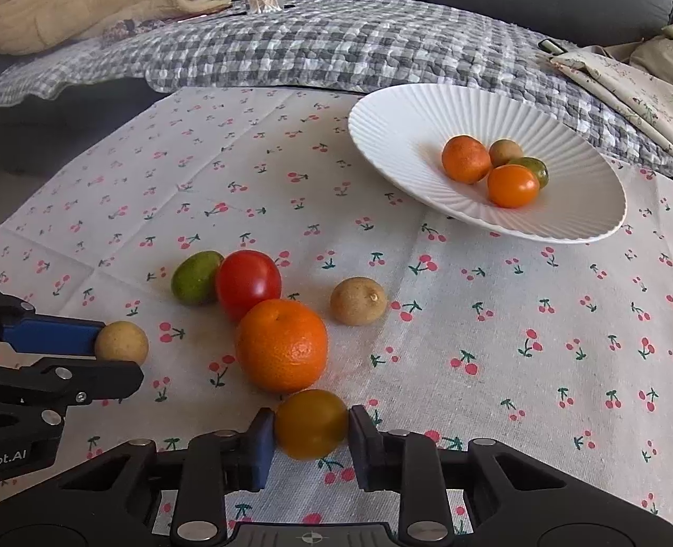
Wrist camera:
point x=613, y=120 to point x=561, y=160 depth separation	2 inches
nearest to cam (point x=384, y=399|point x=336, y=20)	Point x=384, y=399
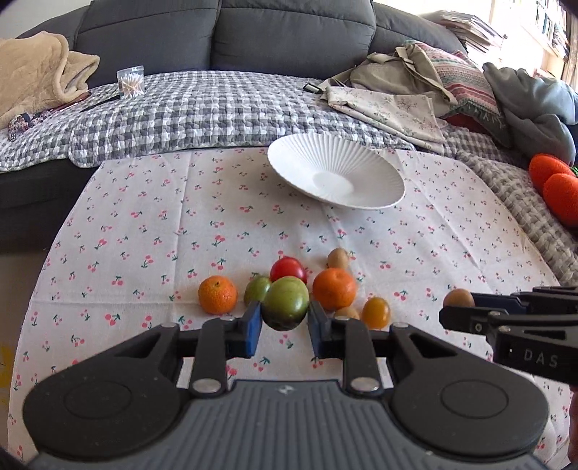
point x=317, y=242 to point x=116, y=328 depth separation	4 inches
nearest to cam (point x=59, y=253|point x=348, y=115)	Point x=59, y=253
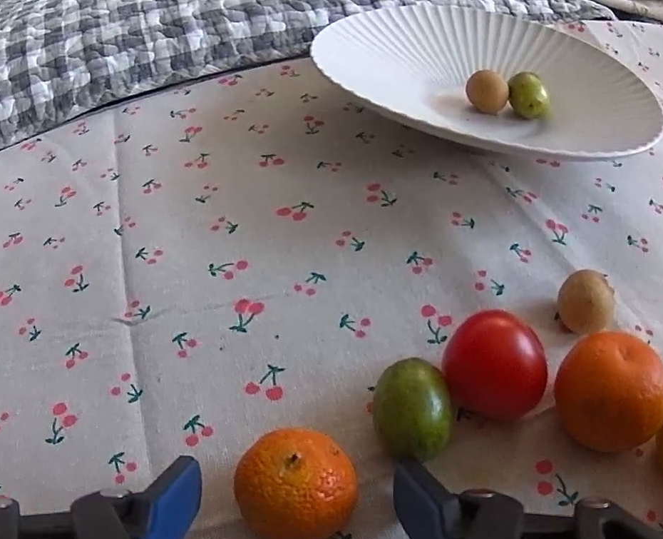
nearest to cam (point x=9, y=99|point x=517, y=309)	Point x=517, y=309
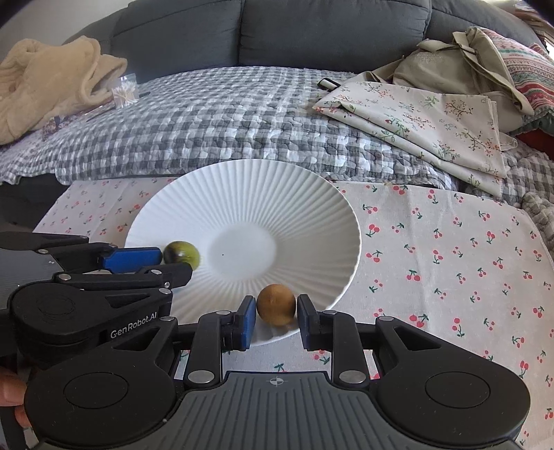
nearest to cam (point x=340, y=181|point x=261, y=359)	Point x=261, y=359
